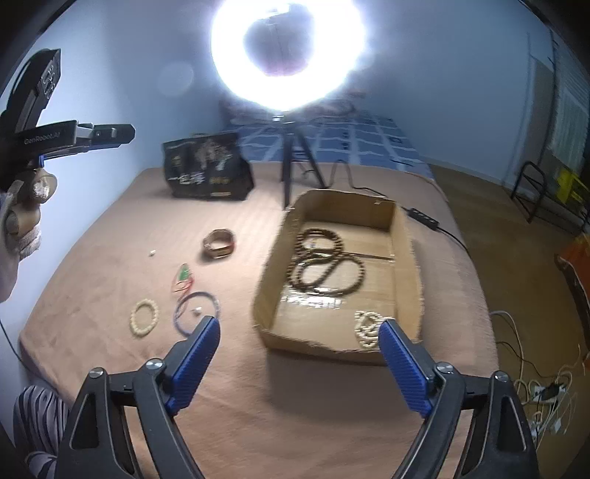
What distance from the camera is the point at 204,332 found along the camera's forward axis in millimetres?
93

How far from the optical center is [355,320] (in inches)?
10.51

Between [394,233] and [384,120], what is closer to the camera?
[394,233]

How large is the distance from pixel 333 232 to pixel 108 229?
1.896 feet

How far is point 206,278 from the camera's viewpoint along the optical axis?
334 millimetres

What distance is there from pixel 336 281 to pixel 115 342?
35.9 cm

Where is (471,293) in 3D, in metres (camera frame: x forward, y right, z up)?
(0.287, 0.285, -0.061)

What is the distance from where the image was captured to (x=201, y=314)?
0.948 feet

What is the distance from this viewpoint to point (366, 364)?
22.9 centimetres

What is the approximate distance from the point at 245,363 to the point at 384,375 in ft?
0.537

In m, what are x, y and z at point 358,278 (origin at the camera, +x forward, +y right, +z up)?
(0.316, 0.087, -0.032)

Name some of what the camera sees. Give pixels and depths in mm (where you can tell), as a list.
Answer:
- cardboard box (406, 265): 281 mm
- black bag (208, 173): 470 mm
- pale bead necklace (365, 324)
- long dark wooden bead necklace (325, 265)
- bed (111, 258): 376 mm

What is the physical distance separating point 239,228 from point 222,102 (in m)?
1.034

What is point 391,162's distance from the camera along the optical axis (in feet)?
2.153

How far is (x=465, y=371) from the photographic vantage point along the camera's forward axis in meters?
0.203

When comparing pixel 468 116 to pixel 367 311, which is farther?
pixel 468 116

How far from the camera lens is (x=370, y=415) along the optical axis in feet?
0.623

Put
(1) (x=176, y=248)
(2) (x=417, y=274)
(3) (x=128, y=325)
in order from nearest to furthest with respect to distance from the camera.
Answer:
1. (2) (x=417, y=274)
2. (3) (x=128, y=325)
3. (1) (x=176, y=248)
